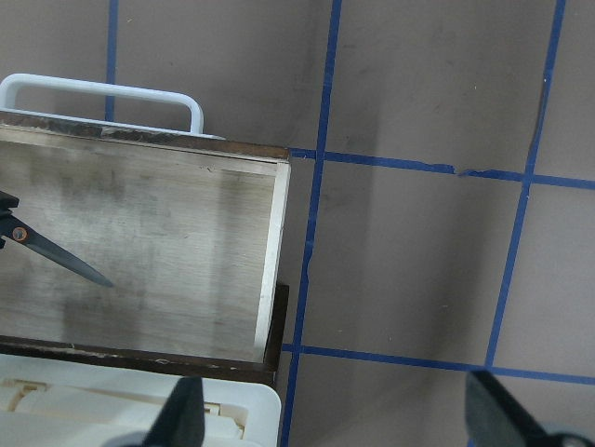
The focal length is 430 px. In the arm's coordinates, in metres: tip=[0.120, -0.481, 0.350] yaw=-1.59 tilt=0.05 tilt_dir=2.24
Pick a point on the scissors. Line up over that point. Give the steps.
Scissors: pixel (15, 230)
Where the gripper would land: (322, 235)
Offset right in the image ≈ -0.220 m
Offset up in the image ≈ 0.040 m
Image right, in the arm's axes = (cos(yaw), sin(yaw)) = (cos(-1.59), sin(-1.59)) = (-0.019, -1.000)
Image up, in the arm's axes = (-sin(yaw), cos(yaw)) = (1.000, -0.019)
Move = offset right * image right + offset up * image up = -0.220 * (-0.019, -1.000) + 0.040 * (1.000, -0.019) = (0.044, 0.219) m
New position = tip + move = (0.120, -0.481) + (0.044, 0.219) = (0.164, -0.262) m
Distance to move = sqrt(0.044^2 + 0.219^2) = 0.223 m
Lined up before moving (within 0.02 m)? 0.223 >= 0.02, so no
